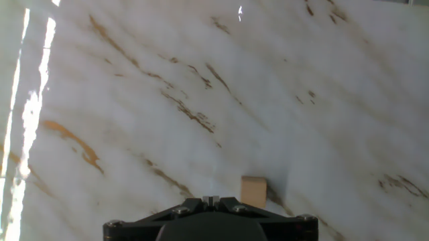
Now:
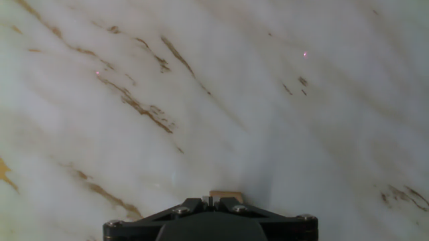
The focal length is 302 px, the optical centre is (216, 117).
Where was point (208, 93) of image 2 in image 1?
[240, 103]
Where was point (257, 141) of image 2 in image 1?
[277, 139]
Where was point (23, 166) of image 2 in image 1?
[108, 156]
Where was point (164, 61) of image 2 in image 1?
[208, 81]
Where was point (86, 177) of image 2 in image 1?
[152, 164]
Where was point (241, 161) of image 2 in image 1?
[265, 154]
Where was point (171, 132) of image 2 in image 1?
[213, 132]
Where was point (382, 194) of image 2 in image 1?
[379, 181]
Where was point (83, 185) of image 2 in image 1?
[150, 170]
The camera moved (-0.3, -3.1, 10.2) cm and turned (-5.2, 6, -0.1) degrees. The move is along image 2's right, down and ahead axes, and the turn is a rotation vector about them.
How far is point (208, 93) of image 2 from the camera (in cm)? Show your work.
Same point in image 1: (240, 103)
Lens distortion: small
With the camera's turn undone = (240, 103) rotated by (5.2, -6, 0.1) degrees = (208, 75)
Shift in y = 75 - 93 = -18 px
Pixels from centre = 75 - 117 = -42 px
Depth = (focal length · move down - pixels from centre · move ahead) / shift = (302 · (-3.1) - (-42) · 10.2) / (-18) = (-936.2 - (-428.4)) / (-18) = -507.8 / (-18) = 28.2 cm
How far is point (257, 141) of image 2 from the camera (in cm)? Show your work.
Same point in image 1: (277, 139)
Lens distortion: small
With the camera's turn undone = (277, 139) rotated by (5.2, -6, 0.1) degrees = (245, 111)
Shift in y = 111 - 141 = -30 px
Pixels from centre = 111 - 117 = -6 px
Depth = (focal length · move down - pixels from centre · move ahead) / shift = (302 · (-3.1) - (-6) · 10.2) / (-30) = (-936.2 - (-61.2)) / (-30) = -875 / (-30) = 29.2 cm
